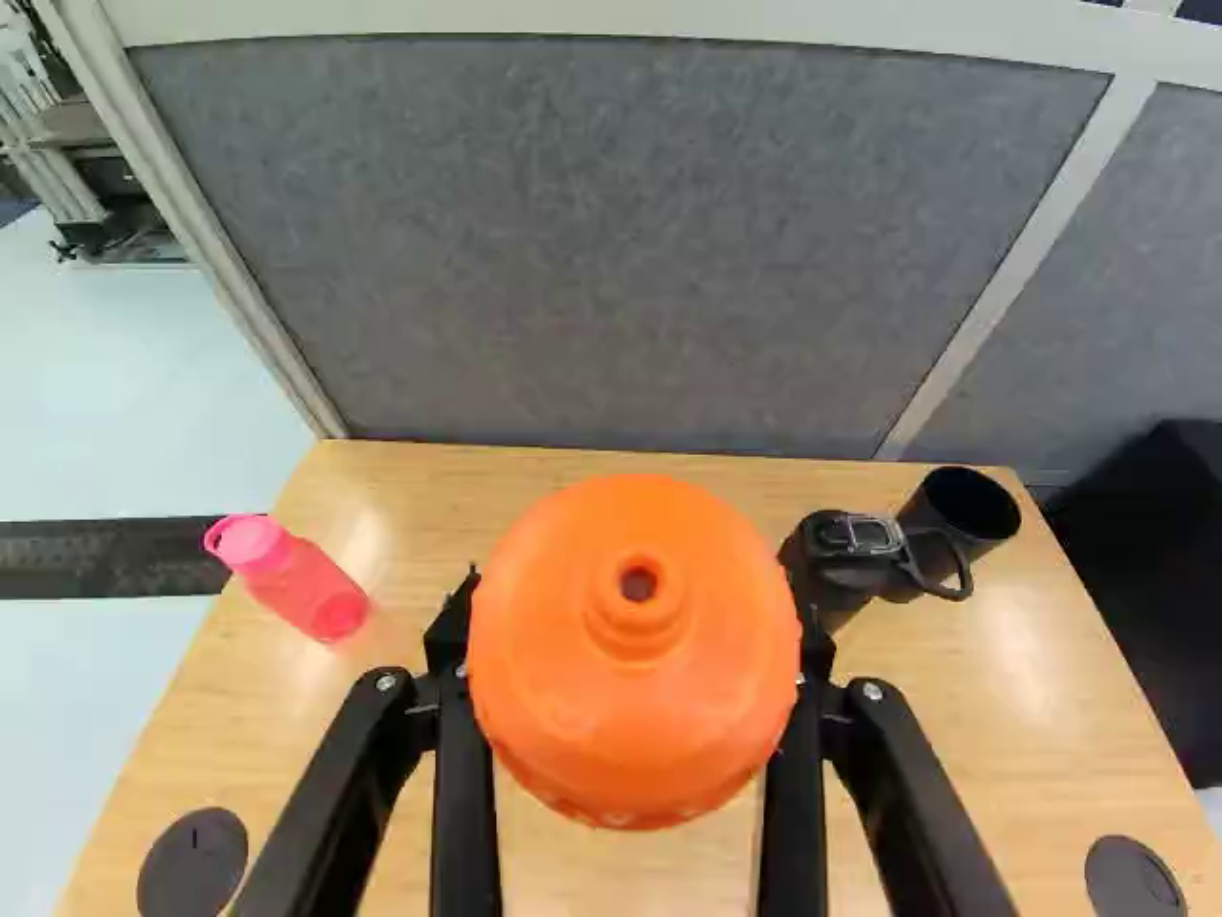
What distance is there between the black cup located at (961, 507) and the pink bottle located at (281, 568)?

approx. 676 mm

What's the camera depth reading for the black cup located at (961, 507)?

approx. 485 mm

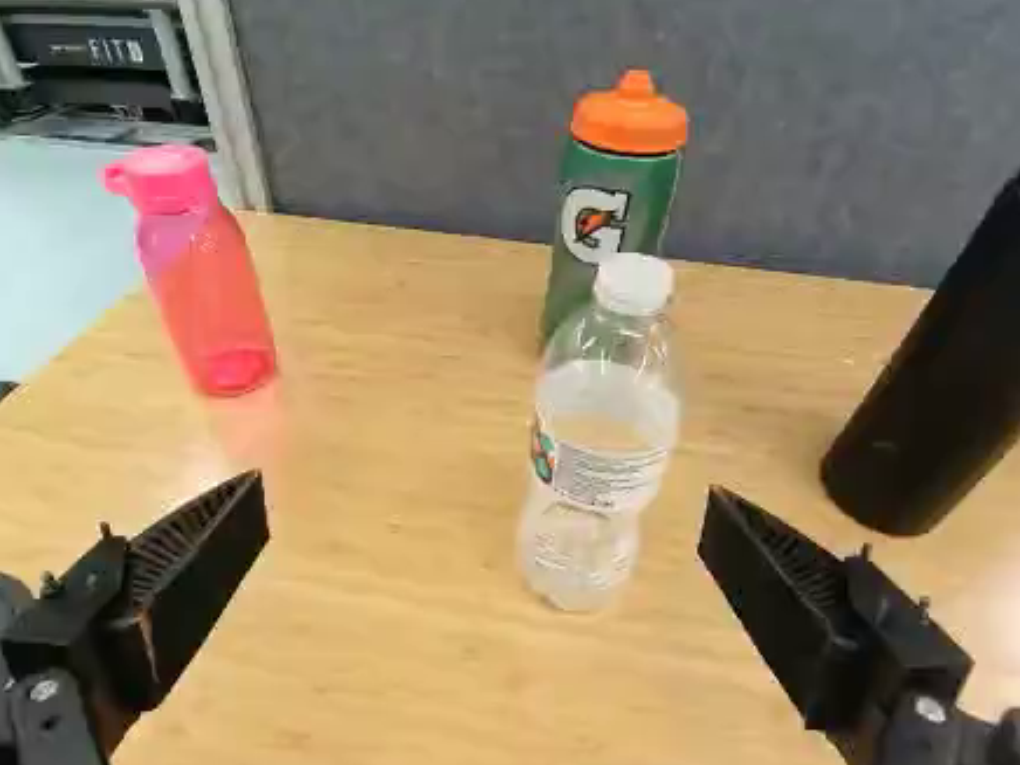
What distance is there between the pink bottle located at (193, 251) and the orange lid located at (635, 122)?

approx. 282 mm

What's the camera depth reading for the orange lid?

approx. 321 mm

